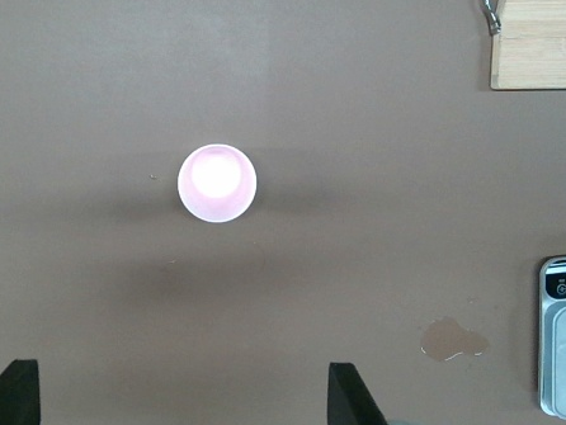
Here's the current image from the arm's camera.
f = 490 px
Prompt: 4 centimeters: is the cup wider than that?
A) No B) Yes
Response: B) Yes

